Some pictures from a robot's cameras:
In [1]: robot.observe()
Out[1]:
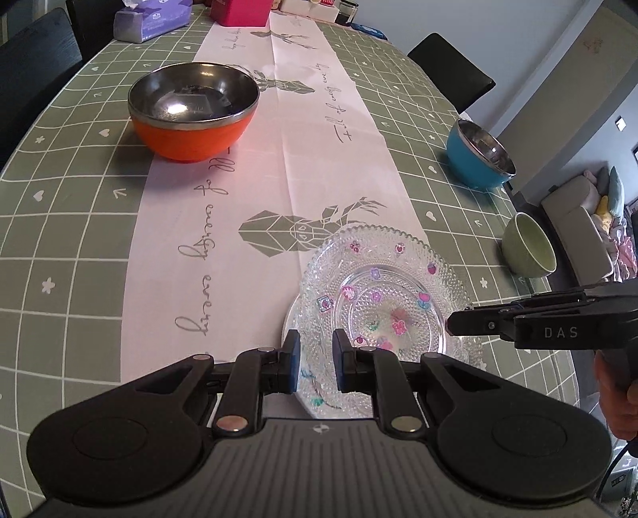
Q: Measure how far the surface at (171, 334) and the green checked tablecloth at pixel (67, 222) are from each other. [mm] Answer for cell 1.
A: Close to 149mm.
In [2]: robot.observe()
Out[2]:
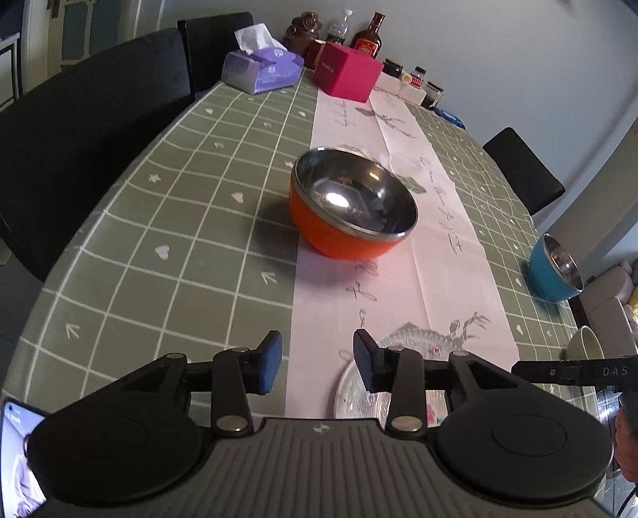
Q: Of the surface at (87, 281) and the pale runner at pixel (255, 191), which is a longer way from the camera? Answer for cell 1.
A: That would be the pale runner at pixel (255, 191).
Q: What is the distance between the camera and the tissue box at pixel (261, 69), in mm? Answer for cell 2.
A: Somewhere near 469mm.
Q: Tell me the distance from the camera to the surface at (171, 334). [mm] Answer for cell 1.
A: Depth: 190mm.
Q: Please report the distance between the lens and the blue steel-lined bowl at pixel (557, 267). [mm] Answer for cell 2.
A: About 373mm from the camera.
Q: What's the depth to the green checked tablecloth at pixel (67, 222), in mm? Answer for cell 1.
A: Depth: 193mm.
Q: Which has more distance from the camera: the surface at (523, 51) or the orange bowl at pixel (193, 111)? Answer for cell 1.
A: The surface at (523, 51) is further away.
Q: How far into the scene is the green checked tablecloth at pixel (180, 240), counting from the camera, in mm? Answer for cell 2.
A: That's 254mm.
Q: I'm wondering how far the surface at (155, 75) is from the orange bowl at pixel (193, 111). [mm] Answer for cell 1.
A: I'd say 64mm.
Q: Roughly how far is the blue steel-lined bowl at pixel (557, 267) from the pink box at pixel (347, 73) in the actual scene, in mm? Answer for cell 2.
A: They're about 601mm apart.
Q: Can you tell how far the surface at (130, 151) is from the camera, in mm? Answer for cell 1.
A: About 253mm.
